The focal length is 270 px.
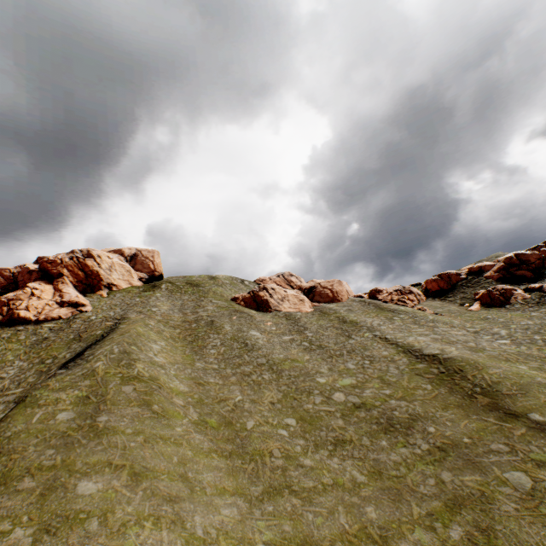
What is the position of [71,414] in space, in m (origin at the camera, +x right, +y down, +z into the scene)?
(-14.82, 10.37, 20.05)

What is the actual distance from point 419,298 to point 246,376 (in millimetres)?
46728

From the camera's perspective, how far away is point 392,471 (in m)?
18.1

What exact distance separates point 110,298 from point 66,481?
48.7 m

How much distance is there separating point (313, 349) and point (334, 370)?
634cm

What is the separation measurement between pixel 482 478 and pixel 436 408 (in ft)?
21.8

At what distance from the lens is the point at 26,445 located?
16953mm

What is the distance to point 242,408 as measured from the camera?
82.2ft

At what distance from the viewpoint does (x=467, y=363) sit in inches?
1082

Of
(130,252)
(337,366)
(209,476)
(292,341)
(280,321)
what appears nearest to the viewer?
(209,476)

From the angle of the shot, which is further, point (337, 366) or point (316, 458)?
point (337, 366)

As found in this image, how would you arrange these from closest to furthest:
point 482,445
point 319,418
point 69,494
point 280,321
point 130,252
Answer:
point 69,494 → point 482,445 → point 319,418 → point 280,321 → point 130,252

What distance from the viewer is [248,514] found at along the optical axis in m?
15.2

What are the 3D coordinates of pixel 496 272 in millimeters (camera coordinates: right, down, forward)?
(45482, -87, 55656)

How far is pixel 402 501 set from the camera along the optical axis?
16062 millimetres

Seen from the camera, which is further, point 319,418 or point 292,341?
point 292,341

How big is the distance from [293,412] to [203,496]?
10864mm

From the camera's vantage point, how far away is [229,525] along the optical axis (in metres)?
14.1

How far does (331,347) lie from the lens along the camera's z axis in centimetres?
3719

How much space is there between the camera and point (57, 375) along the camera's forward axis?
82.1 ft

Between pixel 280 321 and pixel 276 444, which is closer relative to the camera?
pixel 276 444

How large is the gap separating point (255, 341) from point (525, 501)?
28.8 meters

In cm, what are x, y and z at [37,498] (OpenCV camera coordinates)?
(-1159, 1113, 1346)
